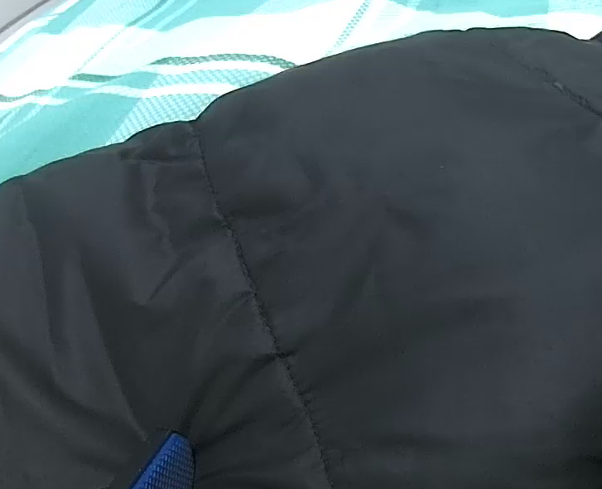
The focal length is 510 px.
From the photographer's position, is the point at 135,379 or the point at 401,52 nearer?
the point at 135,379

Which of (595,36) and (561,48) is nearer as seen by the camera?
(561,48)

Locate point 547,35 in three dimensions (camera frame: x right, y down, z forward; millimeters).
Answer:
(94, -87, 178)

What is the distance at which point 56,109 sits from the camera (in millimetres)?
249

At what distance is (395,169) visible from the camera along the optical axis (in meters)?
0.131

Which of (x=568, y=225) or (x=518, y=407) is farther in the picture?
(x=568, y=225)

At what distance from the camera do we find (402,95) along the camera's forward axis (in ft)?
0.501

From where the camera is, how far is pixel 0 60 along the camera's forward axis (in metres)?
0.370

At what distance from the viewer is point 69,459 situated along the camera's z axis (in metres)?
0.103

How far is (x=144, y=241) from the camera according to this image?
137 mm

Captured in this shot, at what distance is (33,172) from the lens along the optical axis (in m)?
0.173

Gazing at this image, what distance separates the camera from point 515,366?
9.1 cm

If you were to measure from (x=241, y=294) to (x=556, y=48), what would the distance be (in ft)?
0.479

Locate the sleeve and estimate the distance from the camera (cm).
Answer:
(329, 323), 10.8 cm

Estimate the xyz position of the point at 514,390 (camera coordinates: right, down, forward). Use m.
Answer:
(0.040, 0.028, 0.088)

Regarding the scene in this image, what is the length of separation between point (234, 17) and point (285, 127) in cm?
18.4

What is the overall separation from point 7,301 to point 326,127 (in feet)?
0.352

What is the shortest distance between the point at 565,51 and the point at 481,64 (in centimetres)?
3.8
